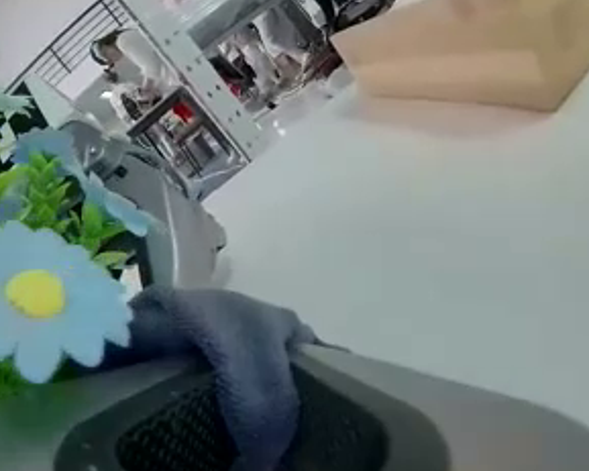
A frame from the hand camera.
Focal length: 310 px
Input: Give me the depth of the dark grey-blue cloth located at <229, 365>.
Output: Somewhere near 8.6 cm.
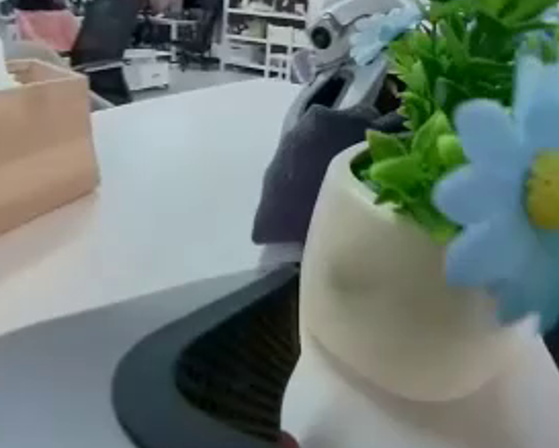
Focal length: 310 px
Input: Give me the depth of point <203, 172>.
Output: Somewhere near 27.3 cm.
